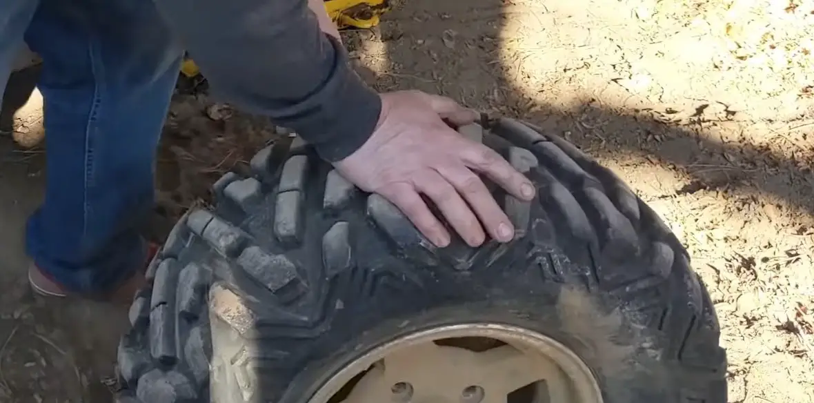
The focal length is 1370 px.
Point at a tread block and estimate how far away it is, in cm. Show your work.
Pixel: (514, 203)
Opposite edges: (518, 238), (521, 148)
Span in pixels = √((521 - 518)² + (238 - 148)²) = 90 px
Physical span ≈ 8.5 cm
Depth = focal length · physical span / span in pixels = 1370 · 8.5 / 90 = 129.4 cm
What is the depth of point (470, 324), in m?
1.30
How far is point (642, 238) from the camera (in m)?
1.34
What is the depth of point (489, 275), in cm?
127.9
